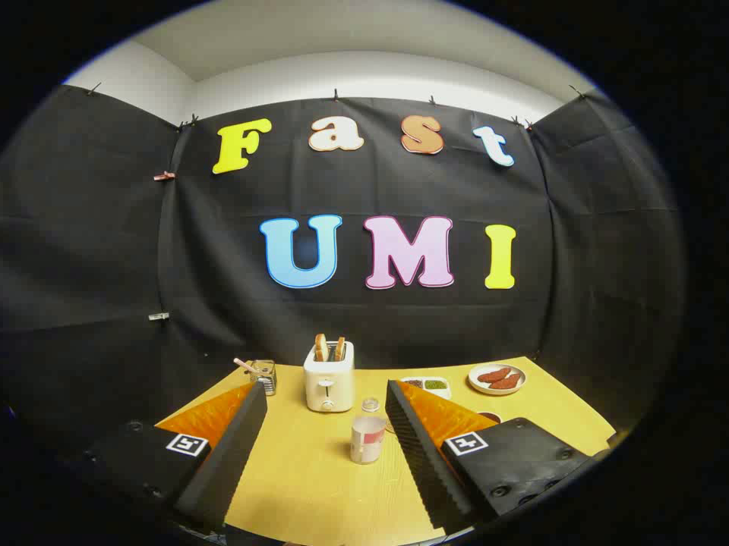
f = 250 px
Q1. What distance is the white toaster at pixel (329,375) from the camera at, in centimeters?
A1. about 52.2 cm

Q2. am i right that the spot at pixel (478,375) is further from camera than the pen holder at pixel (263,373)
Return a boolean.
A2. true

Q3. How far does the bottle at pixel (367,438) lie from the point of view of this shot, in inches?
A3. about 12.6 in

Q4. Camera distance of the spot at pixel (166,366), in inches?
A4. about 28.9 in

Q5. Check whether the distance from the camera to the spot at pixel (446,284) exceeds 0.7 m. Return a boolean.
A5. true

